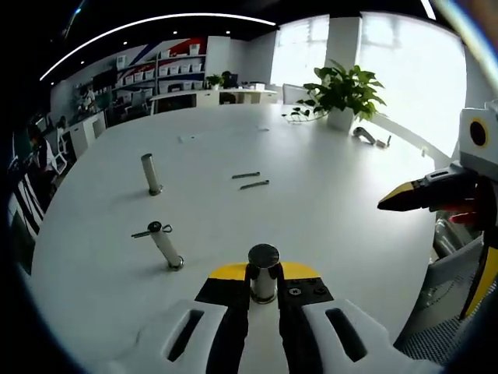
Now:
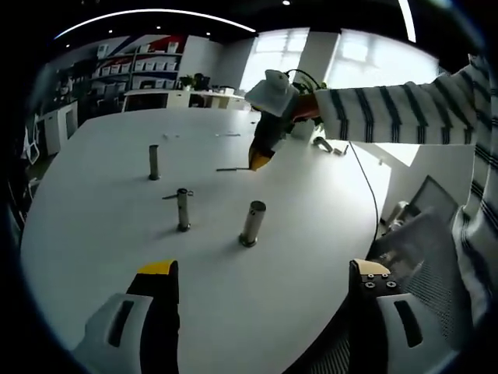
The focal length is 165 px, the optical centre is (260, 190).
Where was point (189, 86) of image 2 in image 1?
[217, 85]
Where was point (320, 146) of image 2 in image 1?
[361, 137]
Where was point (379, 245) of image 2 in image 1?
[432, 272]
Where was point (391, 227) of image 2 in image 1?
[434, 229]
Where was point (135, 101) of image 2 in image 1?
[166, 104]
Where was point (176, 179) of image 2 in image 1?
[179, 193]
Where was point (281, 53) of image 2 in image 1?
[306, 43]
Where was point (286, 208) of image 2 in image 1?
[320, 230]
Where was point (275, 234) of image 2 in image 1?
hidden
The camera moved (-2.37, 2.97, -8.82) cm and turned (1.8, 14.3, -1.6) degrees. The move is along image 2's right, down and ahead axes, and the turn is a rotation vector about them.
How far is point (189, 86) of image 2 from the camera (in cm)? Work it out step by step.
In image 1: (217, 85)
Lens distortion: too large to triangulate
Depth ≈ 255.2 cm
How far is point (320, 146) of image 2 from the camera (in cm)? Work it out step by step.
In image 1: (361, 137)
Lens distortion: too large to triangulate
Depth ≈ 89.1 cm
